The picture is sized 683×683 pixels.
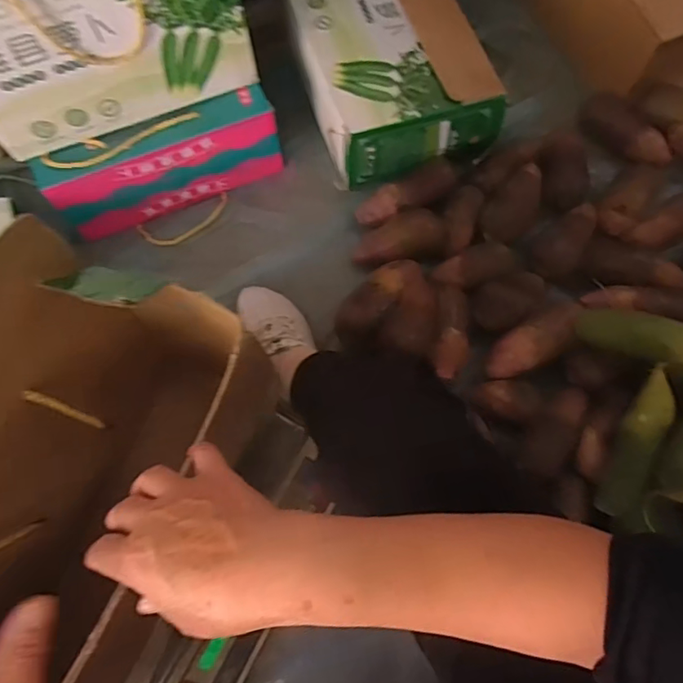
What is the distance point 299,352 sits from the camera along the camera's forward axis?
2.360 ft

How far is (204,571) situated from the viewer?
26.9cm

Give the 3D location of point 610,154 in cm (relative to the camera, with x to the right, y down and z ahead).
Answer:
(49.2, -34.2, 93.2)

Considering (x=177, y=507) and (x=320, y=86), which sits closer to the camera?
(x=177, y=507)

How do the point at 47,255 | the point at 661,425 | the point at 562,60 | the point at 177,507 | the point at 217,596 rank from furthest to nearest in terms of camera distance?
the point at 562,60
the point at 661,425
the point at 47,255
the point at 177,507
the point at 217,596

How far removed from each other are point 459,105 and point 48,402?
67.5 centimetres

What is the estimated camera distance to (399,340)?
691 mm

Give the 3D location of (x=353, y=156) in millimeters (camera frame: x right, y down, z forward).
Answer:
(20, -285, 813)

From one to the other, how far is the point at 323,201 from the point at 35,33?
42.3 cm

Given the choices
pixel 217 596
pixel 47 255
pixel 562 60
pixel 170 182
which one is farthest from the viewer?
pixel 562 60

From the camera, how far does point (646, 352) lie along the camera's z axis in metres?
0.683

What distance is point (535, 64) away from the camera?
3.290ft

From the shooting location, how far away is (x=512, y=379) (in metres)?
0.748

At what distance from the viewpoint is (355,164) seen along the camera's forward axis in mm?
832

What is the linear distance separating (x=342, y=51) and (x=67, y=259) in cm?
59.6

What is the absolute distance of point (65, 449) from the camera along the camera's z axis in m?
0.515

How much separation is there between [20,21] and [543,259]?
0.737m

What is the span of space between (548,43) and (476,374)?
68.8cm

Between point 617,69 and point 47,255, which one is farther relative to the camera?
point 617,69

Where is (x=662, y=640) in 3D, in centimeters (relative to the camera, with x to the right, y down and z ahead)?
(13.7, 12.8, 21.9)

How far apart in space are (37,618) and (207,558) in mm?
96

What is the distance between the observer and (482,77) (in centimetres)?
82.0

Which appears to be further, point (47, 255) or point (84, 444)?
point (84, 444)
